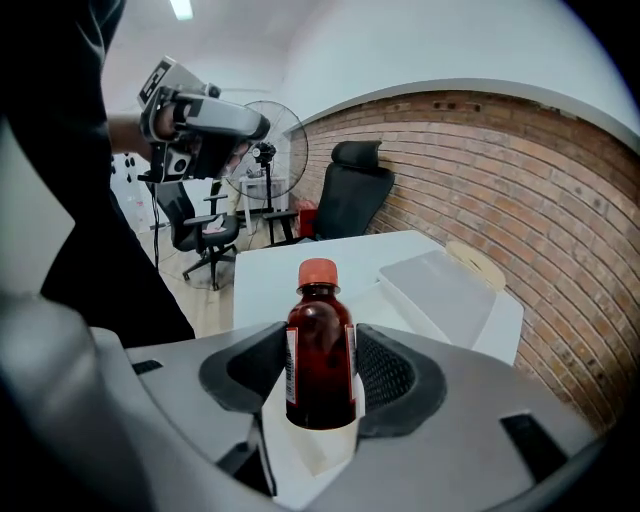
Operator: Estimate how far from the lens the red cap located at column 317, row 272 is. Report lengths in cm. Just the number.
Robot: 11.6
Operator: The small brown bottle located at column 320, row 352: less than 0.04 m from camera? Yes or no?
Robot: no
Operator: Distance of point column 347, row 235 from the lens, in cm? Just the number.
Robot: 93.0
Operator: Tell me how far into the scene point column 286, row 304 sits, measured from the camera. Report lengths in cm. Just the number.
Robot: 29.2
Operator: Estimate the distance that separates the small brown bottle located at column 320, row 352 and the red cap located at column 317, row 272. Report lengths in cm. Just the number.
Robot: 5.9
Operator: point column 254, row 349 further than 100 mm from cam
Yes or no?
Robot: no
